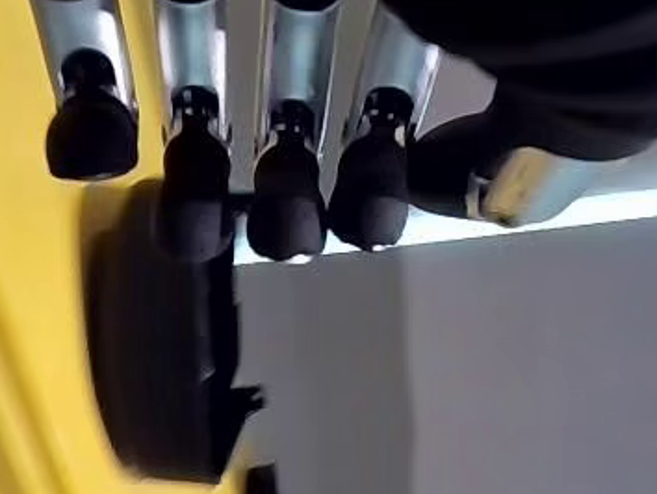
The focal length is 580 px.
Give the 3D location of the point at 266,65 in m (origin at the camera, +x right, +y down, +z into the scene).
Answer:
(-0.012, -0.035, 0.114)

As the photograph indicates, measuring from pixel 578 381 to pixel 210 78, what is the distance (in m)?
0.967

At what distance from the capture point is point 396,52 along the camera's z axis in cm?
10.8

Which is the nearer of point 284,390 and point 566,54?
point 566,54

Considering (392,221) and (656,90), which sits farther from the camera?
(392,221)

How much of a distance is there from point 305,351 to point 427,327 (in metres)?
0.195

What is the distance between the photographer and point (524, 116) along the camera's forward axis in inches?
3.37

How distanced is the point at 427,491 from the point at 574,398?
0.280m

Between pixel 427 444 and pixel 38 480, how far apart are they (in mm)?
885

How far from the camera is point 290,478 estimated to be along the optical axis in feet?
3.164

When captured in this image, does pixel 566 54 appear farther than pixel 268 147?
No

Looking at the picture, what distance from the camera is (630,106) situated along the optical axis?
0.232 feet

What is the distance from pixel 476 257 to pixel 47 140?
2.775 feet

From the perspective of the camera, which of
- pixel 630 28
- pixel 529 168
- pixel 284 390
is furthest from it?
pixel 284 390

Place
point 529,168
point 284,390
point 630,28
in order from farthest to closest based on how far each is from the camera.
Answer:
point 284,390 > point 529,168 > point 630,28

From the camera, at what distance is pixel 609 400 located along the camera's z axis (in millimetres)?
964

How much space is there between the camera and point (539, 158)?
0.092 meters

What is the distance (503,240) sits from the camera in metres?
0.902

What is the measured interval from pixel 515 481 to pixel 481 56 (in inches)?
41.36

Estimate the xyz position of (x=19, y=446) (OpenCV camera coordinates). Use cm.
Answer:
(-9.1, 5.9, 15.4)

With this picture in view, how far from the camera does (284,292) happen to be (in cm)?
89.1

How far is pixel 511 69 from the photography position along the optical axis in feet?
0.229

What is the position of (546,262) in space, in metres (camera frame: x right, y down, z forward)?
(0.319, 0.027, 0.911)
